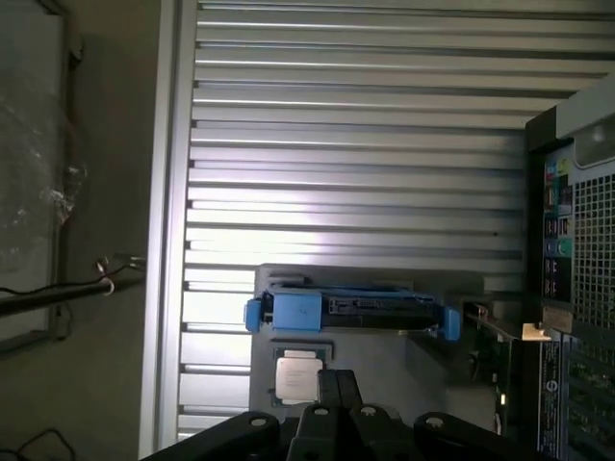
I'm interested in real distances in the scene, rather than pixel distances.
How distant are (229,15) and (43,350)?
1.281 m

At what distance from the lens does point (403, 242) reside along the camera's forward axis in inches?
14.28

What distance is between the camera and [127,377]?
3.884ft

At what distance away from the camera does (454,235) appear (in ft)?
1.188

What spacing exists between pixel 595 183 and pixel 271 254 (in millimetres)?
270

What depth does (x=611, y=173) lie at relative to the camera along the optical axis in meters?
0.267

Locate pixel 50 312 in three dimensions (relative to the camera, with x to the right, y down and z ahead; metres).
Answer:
(-0.775, 0.247, 1.125)

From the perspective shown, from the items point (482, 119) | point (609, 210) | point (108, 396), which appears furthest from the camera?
point (108, 396)

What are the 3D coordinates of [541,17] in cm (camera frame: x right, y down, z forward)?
(23.1, -21.0, 37.4)

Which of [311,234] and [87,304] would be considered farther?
[87,304]

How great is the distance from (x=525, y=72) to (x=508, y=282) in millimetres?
206

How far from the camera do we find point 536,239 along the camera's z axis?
341 mm

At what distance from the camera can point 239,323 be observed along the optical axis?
0.362m

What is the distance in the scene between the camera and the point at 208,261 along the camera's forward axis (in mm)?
367

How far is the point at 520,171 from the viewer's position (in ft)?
1.199

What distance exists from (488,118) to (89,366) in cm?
131.8

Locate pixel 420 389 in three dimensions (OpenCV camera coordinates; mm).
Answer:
(104, 147, 347)

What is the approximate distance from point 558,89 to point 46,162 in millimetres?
1231

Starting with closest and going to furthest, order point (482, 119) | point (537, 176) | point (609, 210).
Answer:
point (609, 210)
point (537, 176)
point (482, 119)

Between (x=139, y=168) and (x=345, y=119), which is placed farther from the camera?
(x=139, y=168)

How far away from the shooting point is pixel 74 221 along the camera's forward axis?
3.937 feet

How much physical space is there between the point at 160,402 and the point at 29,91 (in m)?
1.176

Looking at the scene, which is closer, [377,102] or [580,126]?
[580,126]
